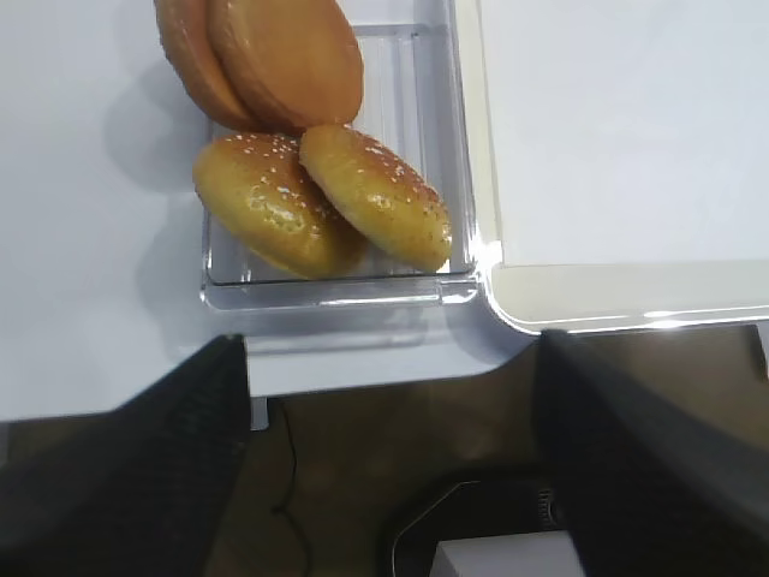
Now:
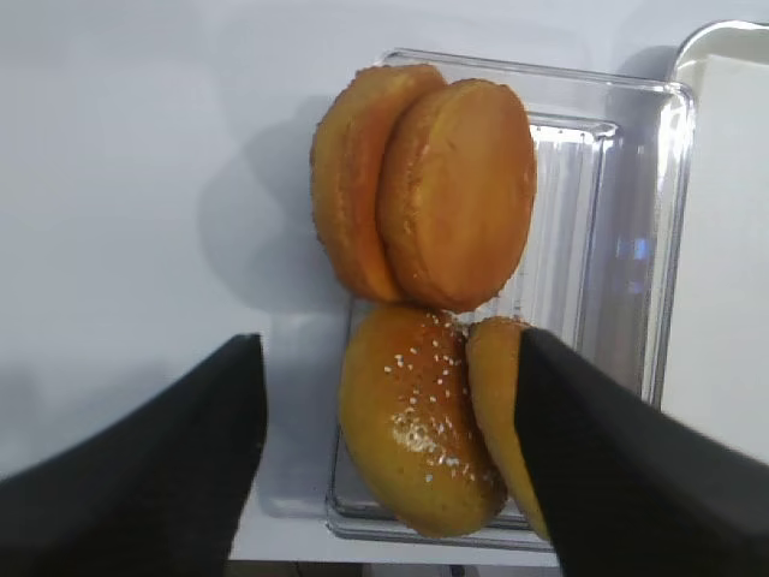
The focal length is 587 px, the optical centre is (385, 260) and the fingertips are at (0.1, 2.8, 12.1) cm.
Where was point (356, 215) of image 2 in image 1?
[187, 25]
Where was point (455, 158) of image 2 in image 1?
out of view
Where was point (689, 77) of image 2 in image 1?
out of view
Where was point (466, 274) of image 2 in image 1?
[298, 94]
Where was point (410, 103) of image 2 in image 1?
out of view
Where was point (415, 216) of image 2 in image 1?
[231, 21]
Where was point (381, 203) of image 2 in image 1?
[209, 22]
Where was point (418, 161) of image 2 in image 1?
out of view
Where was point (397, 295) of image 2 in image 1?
[243, 112]
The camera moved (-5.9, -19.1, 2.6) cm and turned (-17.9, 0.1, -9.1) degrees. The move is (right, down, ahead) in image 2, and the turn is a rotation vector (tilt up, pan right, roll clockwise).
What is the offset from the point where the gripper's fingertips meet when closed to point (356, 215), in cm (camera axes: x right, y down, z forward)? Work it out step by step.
In image 1: (187, 25)
Lens distortion: small
Corrected for the turn = (187, 25) rotated by (17.9, -0.1, 9.1) degrees = (208, -266)
Parallax in y = -266 - 215 = -481 px
Pixels from centre = -266 - 260 = -526 px
Depth = (focal length * move down - pixels from centre * move ahead) / parallax = (587 * (-19.1) - (-526) * 2.6) / (-481) = (-11211.7 - (-1367.6)) / (-481) = -9844.1 / (-481) = 20.5 cm
Right of the camera = (x - centre x) * depth / focal length = (356 - 385) * 20.5 / 587 = -1.0 cm
Down from the camera = (y - centre y) * depth / focal length = (215 - 260) * 20.5 / 587 = -1.6 cm
From the fingertips = (right, down, depth) - fingertips = (-1.0, -1.6, 20.5) - (0.1, 2.8, 12.1) = (-1.1, -4.4, 8.4) cm
Between the fingers? no
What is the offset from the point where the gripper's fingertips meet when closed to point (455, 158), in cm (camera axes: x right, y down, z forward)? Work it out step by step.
In image 1: out of view, so can't triangulate
Estimated depth ≈ 22.0 cm
Right of the camera = (x - centre x) * depth / focal length = (455 - 385) * 22.0 / 587 = 2.6 cm
Down from the camera = (y - centre y) * depth / focal length = (158 - 260) * 22.0 / 587 = -3.8 cm
From the fingertips = (right, down, depth) - fingertips = (2.6, -3.8, 22.0) - (0.1, 2.8, 12.1) = (2.5, -6.6, 9.9) cm
Between the fingers? no
